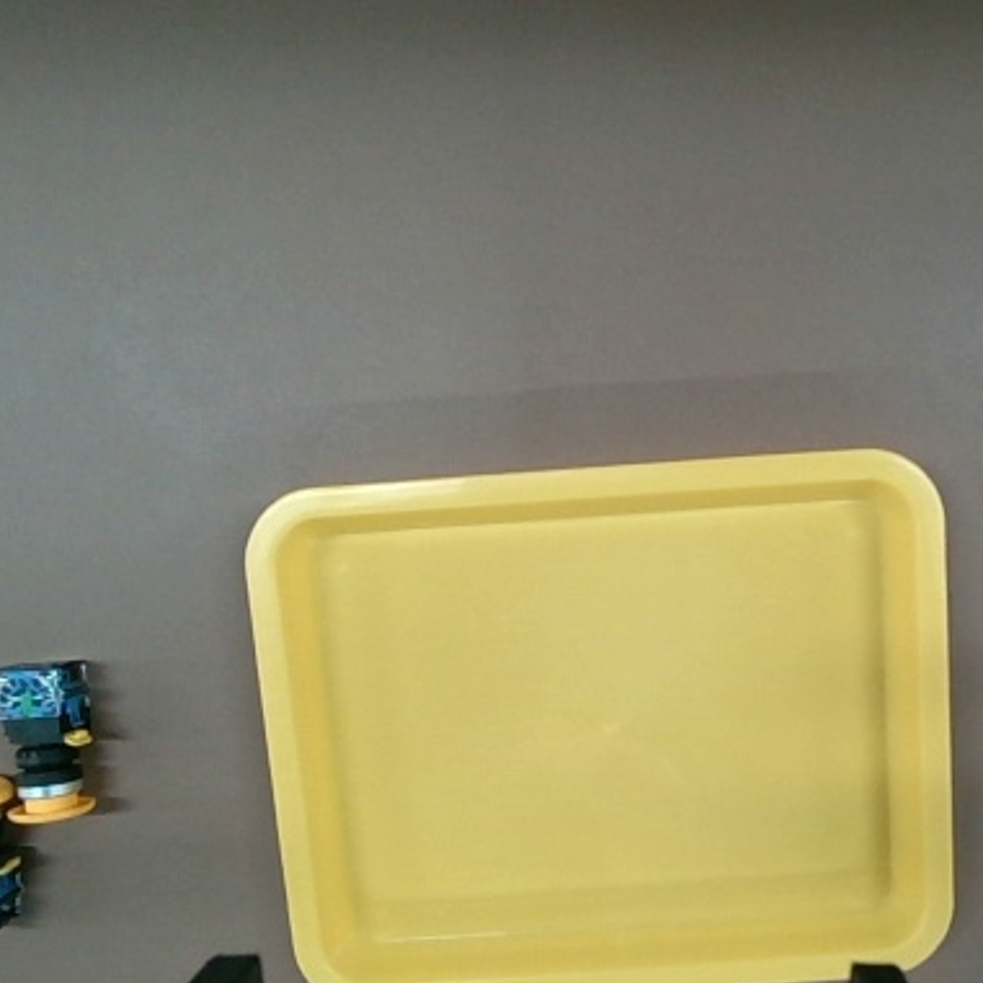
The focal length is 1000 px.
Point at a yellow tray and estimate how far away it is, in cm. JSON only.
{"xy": [602, 736], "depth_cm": 51.4}
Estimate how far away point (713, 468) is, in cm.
47.3
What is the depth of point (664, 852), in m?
0.52
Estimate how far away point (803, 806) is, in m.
0.52
